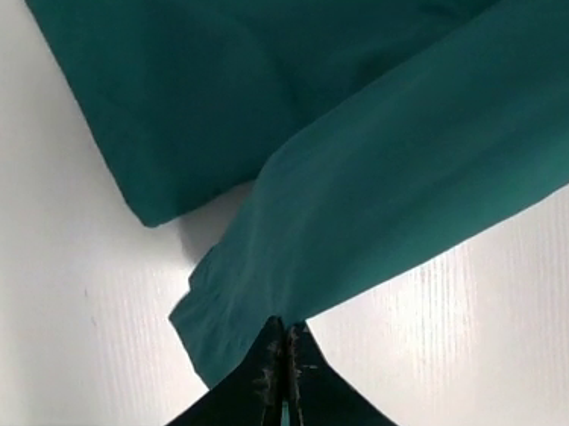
The distance from the camera to the spot at pixel (513, 231) comes out to 16.8 inches.
From the look of it, the spot at pixel (437, 311) is 16.9 inches from the camera.
The camera sees the spot at pixel (181, 114) at a depth of 14.8 inches.
The spot at pixel (28, 294) has a depth from the camera of 15.1 inches.
